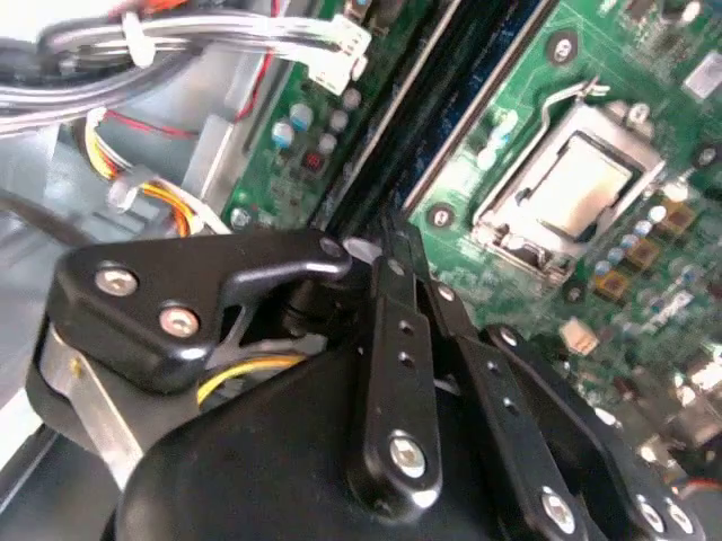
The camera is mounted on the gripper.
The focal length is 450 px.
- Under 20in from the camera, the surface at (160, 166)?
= yep
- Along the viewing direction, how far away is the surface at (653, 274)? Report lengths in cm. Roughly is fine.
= 20
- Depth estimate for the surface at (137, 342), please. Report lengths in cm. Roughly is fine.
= 7
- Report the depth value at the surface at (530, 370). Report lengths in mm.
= 110
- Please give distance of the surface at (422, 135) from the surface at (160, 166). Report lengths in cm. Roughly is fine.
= 11
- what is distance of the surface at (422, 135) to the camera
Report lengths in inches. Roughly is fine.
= 7
